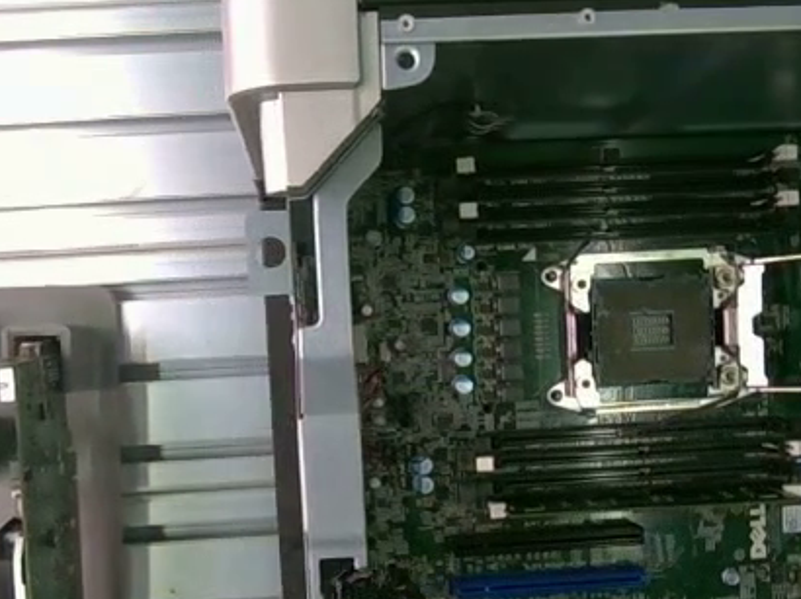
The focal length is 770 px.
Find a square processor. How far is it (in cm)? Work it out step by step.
Pixel: (651, 332)
Edge pixels: (593, 329), (714, 327)
Apparent size = √((714 - 593)² + (329 - 327)²) = 121 px
Actual size ≈ 5.8 cm
Distance = focal length · actual size / apparent size = 770 · 5.8 / 121 = 36.9 cm
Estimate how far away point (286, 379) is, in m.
0.357
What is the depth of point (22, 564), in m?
0.296
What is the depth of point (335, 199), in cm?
22.3
